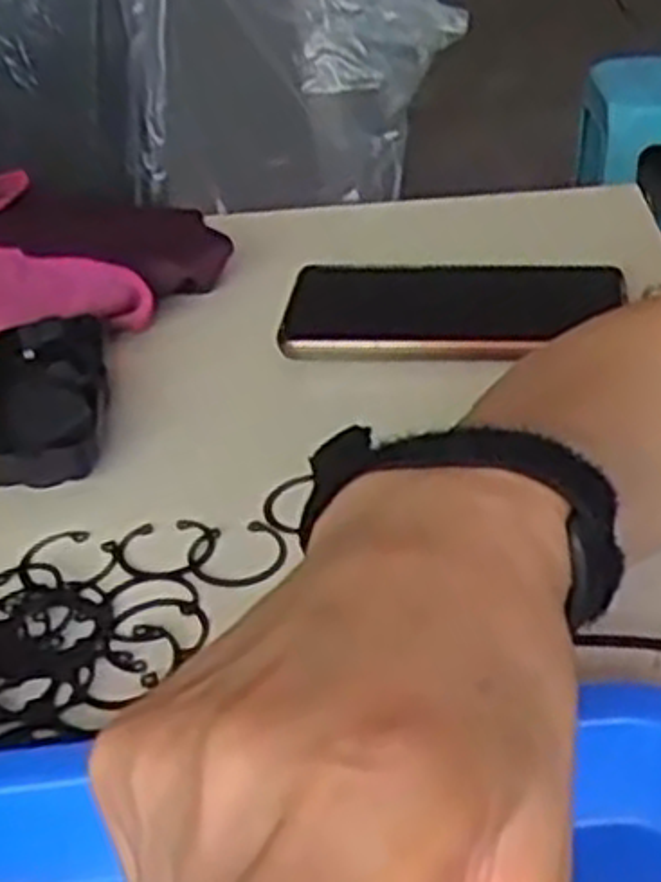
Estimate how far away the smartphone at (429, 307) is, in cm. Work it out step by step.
Opposite edges: (288, 300), (621, 305)
Actual size across the view ≈ 16.5 cm
Size in the image = √((621 − 288)² + (305 − 300)²) = 333 px
Focal length ≈ 1190 px
Depth = focal length × actual size / size in the image = 1190 × 16.5 / 333 = 59.0 cm
